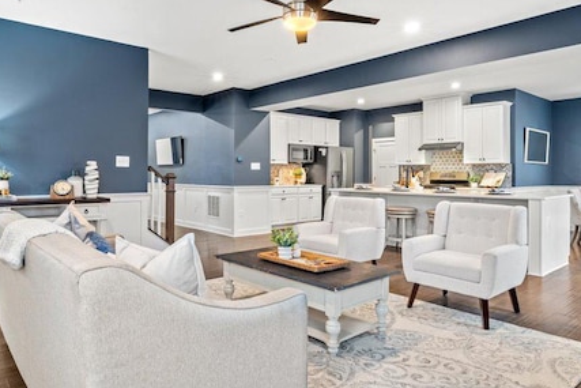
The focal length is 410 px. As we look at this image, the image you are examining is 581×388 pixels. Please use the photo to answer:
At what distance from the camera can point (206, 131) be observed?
324 inches

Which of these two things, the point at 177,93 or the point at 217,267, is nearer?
the point at 217,267

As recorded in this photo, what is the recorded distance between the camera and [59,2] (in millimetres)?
3566

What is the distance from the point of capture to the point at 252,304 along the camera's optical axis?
5.17 ft

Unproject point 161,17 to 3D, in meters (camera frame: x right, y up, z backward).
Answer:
(-1.33, 1.82, -4.04)

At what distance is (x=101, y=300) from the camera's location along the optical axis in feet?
3.64

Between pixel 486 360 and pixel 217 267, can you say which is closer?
pixel 486 360

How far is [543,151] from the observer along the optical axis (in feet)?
29.0

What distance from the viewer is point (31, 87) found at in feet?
13.6

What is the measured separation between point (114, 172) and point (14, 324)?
10.2 feet

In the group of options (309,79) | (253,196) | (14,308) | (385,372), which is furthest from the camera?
(253,196)

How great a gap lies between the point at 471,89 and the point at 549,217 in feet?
10.0

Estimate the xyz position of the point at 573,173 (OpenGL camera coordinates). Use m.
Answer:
(5.61, 0.43, -9.10)

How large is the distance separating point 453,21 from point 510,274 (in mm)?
2664

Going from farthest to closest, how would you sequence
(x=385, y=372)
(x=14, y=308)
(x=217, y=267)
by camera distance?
(x=217, y=267)
(x=385, y=372)
(x=14, y=308)

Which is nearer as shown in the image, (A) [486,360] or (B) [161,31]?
(A) [486,360]

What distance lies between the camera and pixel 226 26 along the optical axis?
4.39 meters

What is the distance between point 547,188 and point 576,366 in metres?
7.21

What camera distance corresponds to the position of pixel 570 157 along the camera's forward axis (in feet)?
29.9

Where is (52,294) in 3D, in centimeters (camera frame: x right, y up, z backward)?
(-81, -34, -133)

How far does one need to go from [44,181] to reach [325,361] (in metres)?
3.57

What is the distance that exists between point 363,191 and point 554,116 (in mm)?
5349

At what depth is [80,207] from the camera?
13.6 feet
